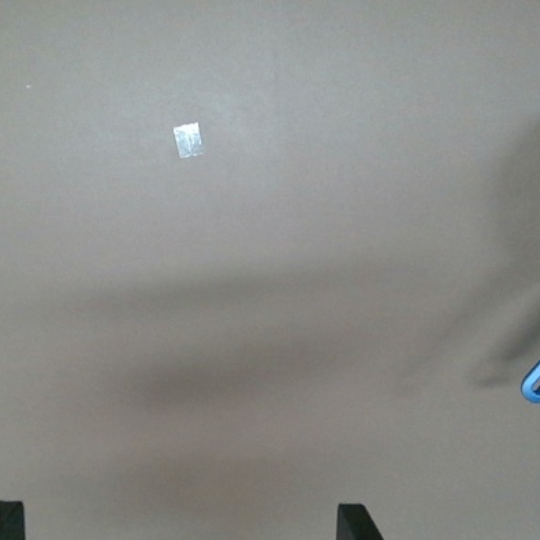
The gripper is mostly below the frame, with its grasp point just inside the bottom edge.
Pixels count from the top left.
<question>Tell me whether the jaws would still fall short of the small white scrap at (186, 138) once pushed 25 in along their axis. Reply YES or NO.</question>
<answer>NO</answer>
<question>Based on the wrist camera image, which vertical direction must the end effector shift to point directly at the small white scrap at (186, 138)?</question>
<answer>up</answer>
